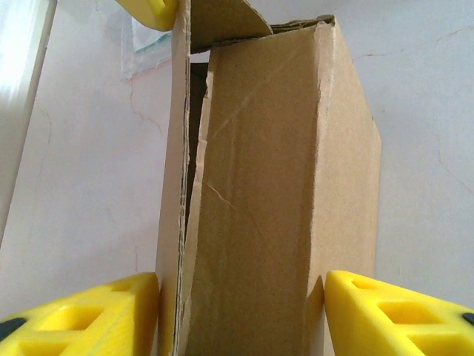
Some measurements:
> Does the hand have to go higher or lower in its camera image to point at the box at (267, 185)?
up
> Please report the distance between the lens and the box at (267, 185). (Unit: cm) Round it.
9 cm
